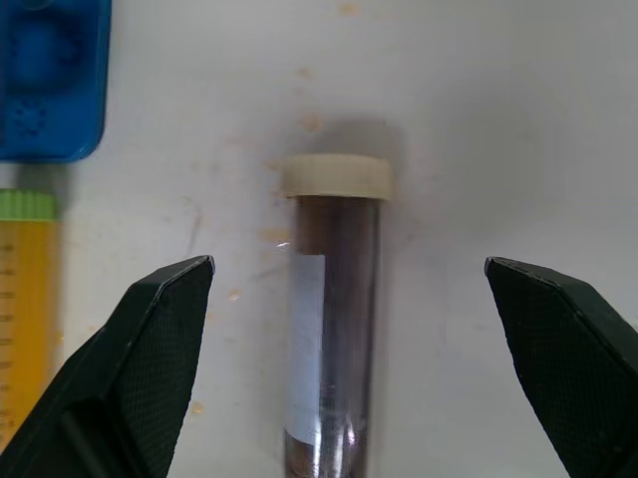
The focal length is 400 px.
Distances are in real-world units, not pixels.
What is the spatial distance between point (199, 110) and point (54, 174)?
73 millimetres

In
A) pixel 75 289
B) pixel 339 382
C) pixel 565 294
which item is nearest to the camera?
pixel 565 294

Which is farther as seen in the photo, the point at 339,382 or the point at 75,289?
the point at 75,289

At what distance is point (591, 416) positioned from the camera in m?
0.064

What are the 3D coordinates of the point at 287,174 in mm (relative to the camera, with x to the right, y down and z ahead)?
(-9, -22, 138)

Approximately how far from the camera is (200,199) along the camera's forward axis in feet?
0.529

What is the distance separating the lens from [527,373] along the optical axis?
83 mm

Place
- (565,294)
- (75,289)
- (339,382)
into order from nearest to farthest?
(565,294) → (339,382) → (75,289)

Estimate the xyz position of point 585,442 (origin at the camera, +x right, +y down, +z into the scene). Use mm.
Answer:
(46, 34, 65)

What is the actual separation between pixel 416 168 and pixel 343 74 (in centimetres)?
4.5

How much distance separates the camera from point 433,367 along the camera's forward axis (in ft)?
0.445

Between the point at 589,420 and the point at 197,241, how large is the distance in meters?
0.138

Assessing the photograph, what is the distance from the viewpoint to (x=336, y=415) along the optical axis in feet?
0.417

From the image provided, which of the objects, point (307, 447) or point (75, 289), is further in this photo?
point (75, 289)

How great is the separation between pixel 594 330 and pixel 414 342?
0.078 metres

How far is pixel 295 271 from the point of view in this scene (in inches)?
5.28

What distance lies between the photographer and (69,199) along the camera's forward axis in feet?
0.563

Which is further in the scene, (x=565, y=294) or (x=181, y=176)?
(x=181, y=176)

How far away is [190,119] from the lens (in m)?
0.161

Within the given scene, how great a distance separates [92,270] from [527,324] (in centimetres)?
16.7

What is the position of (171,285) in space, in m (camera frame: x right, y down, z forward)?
(-0.027, 0.009, 0.076)

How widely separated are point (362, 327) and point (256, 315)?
48 millimetres

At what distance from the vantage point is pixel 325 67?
14.8 centimetres
